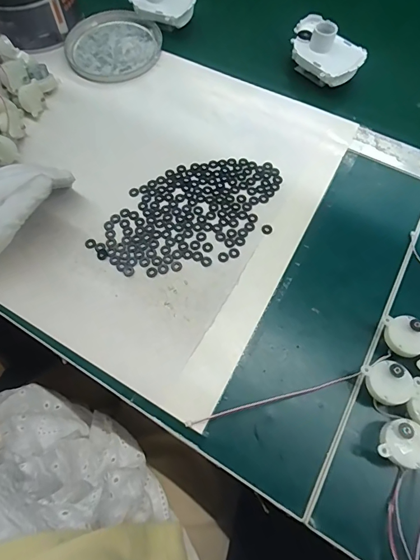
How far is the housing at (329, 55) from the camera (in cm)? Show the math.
Edge pixels: (294, 27), (355, 75)
Physical span ~ 9.7 cm
Span in the image = sqrt((355 - 294)**2 + (75 - 27)**2) = 78 px
Focal length ~ 380 px
Distance from the camera = focal length * physical span / span in the image = 380 * 9.7 / 78 = 47.3 cm
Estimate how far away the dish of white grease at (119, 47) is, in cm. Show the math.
Edge pixels: (64, 46), (162, 46)
Physical span ~ 13.8 cm
Span in the image = 162 - 64 = 98 px
Distance from the camera = focal length * physical span / span in the image = 380 * 13.8 / 98 = 53.5 cm
